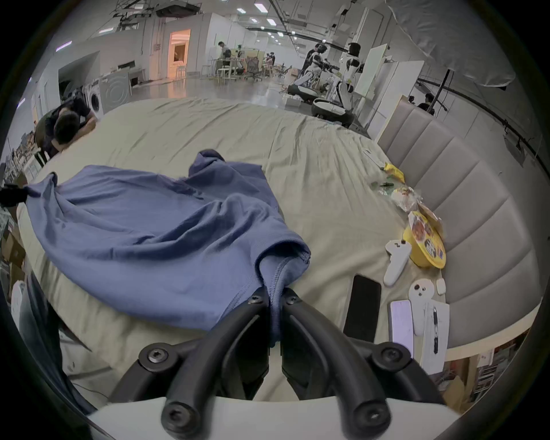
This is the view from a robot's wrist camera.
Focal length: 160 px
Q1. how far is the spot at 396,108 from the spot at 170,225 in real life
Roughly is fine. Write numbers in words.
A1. One hundred sixteen centimetres.

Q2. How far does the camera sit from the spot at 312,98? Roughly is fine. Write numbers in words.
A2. Two hundred eighty-nine centimetres.

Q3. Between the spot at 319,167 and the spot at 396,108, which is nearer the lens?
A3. The spot at 319,167.

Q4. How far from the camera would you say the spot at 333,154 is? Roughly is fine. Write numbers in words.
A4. Fifty-four centimetres.

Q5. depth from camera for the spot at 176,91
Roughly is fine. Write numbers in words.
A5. Two hundred seventy-four centimetres.

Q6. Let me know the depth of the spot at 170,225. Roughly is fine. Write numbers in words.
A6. Twenty-four centimetres.

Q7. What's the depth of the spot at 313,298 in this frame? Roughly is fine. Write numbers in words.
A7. Twenty-four centimetres.

